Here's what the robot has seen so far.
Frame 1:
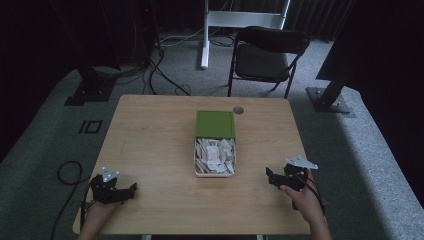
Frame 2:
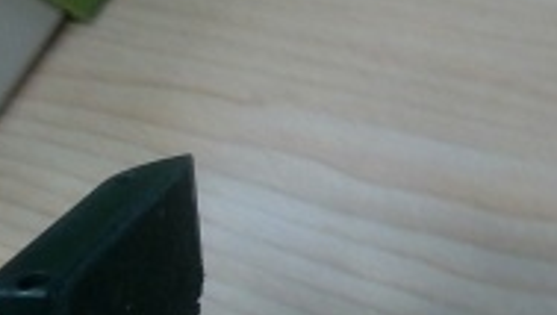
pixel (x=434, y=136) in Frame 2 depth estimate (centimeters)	19
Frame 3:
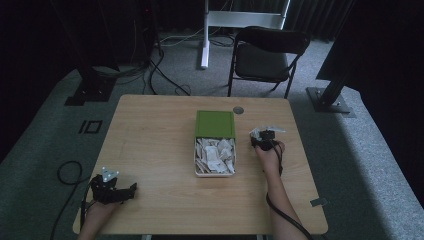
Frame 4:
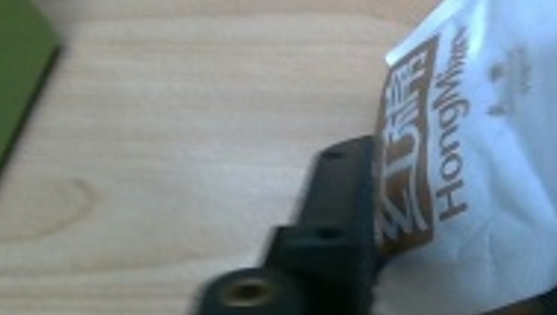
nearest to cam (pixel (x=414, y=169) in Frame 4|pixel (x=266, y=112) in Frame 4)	pixel (x=414, y=169) in Frame 4
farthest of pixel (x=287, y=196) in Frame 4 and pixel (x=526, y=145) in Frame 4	pixel (x=287, y=196) in Frame 4
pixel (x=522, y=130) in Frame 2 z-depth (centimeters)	18
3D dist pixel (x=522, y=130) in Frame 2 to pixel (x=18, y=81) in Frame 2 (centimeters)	16
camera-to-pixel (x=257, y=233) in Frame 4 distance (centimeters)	13
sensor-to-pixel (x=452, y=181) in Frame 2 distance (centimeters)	18
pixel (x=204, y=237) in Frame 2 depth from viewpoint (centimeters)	18
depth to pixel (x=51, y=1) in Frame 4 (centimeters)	18
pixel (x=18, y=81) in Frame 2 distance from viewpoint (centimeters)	23
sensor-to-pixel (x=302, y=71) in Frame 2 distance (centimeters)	21
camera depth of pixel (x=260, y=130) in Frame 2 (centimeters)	20
